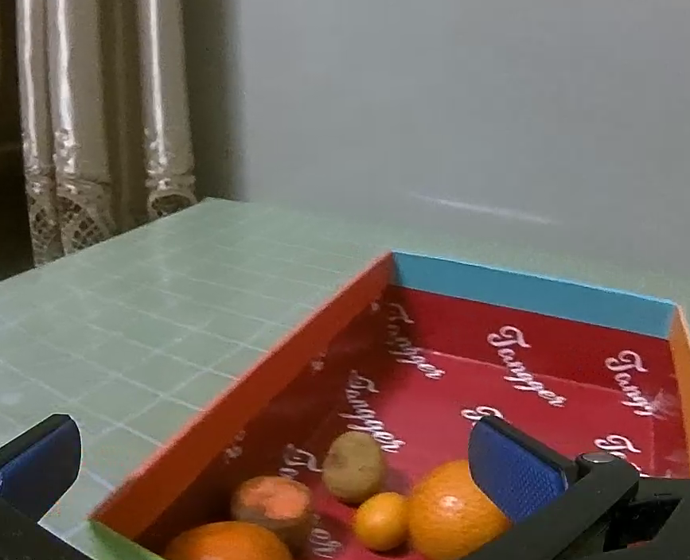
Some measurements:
1. What is the depth value of the brown kiwi-like fruit seen at (355, 466)? Tell me briefly.
21.0 cm from the camera.
2. In this photo, does the tiny kumquat seen at (381, 522) lie less than 50 cm from the point the shot was taken from? Return a boolean.
True
3. Is the gap between the camera and the red cardboard box seen at (254, 389) smaller than 46 cm? Return a boolean.
True
4. The surface at (432, 104) is less than 40 cm from camera, true? Return a boolean.
False
5. What's farther from the viewpoint: the surface at (142, 241) or the surface at (126, 88)? Answer in a sentence.
I think the surface at (126, 88).
6. At what distance from the camera does the surface at (18, 358) appear? Answer in a sentence.
The surface at (18, 358) sits about 30.4 cm away.
